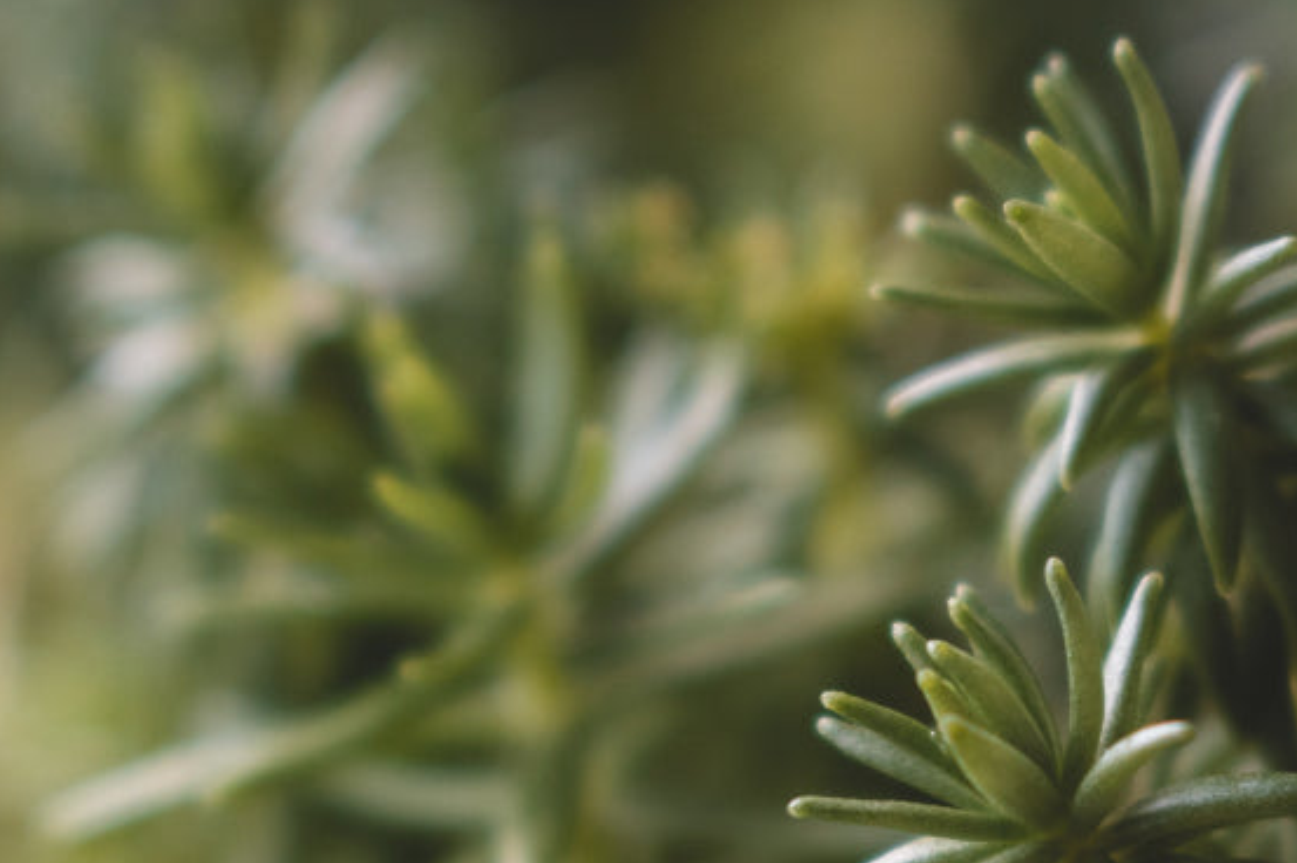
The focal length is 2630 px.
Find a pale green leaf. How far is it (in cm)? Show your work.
Location: (1012, 364)
Edges: (887, 395), (1143, 334)
Apparent span = √((1143 - 887)² + (395 - 334)²) = 263 px
Real span ≈ 1.5 cm
Depth = focal length · real span / apparent span = 2630 · 1.5 / 263 = 15.0 cm
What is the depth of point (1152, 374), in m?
0.15
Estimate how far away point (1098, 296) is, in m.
0.15
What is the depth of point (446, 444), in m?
0.20
